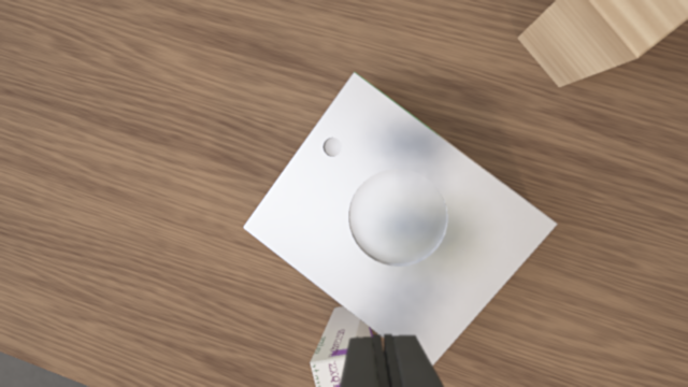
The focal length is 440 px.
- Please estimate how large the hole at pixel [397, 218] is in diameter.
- 4.7cm
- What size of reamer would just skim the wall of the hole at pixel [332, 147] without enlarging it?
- 0.9cm
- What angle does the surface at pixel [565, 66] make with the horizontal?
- 90 degrees
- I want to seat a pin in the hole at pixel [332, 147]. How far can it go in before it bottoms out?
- 0.5cm
